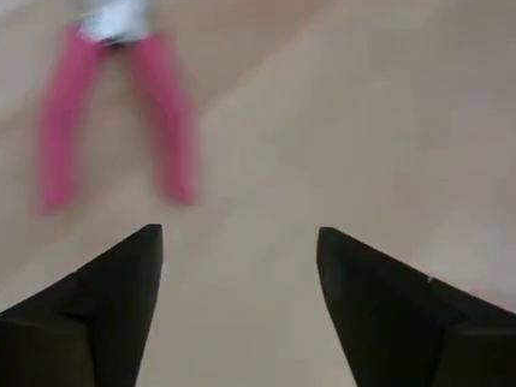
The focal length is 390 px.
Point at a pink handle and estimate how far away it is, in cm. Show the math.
Pixel: (154, 58)
Opposite edges: (149, 36), (192, 202)
Span in pixels = √((192 - 149)² + (202 - 36)²) = 171 px
True span ≈ 7.9 cm
Distance = focal length · true span / span in pixels = 390 · 7.9 / 171 = 18.0 cm
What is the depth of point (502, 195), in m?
0.264
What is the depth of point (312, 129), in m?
0.215
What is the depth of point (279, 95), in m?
0.210
